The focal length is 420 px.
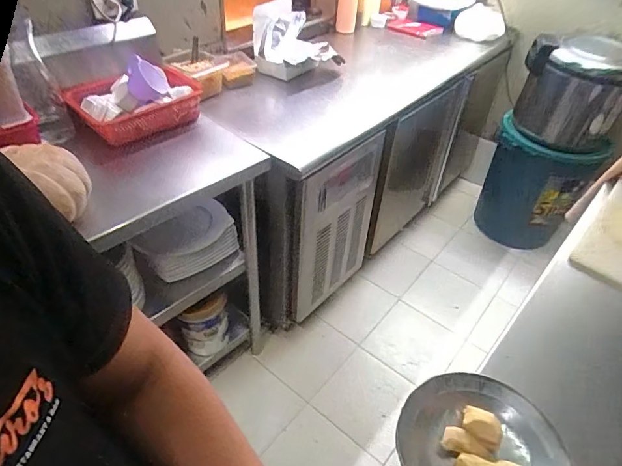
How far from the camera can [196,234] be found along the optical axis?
117.3 centimetres

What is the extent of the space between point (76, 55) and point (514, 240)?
1.749 meters

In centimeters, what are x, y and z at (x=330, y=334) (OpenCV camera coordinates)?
(7.2, 37.2, 155.3)

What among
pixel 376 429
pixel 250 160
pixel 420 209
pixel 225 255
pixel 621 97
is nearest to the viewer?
pixel 250 160

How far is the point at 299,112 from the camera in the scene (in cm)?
136.0

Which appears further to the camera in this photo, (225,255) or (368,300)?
(368,300)

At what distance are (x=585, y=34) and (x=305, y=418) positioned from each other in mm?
1711

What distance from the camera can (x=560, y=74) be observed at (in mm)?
1524

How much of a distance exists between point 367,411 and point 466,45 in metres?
1.540

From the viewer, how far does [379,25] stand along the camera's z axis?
1.832 metres

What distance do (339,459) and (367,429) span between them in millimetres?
125

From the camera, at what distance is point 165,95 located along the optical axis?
101.8cm

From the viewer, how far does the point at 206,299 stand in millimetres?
1225

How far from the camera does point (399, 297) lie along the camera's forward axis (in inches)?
66.94

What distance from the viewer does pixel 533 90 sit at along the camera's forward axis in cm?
164.8

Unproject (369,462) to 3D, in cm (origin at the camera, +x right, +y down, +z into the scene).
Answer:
(17.2, 67.3, 124.0)

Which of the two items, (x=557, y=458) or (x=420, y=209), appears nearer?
(x=557, y=458)

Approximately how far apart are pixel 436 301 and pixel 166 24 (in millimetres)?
1349

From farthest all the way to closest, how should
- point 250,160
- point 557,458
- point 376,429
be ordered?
point 376,429
point 250,160
point 557,458

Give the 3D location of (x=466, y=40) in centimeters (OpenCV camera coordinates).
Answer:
(66.3, -82.2, 180.7)

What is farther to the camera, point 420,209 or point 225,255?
point 420,209

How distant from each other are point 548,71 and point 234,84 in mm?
1130

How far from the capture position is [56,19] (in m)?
0.967
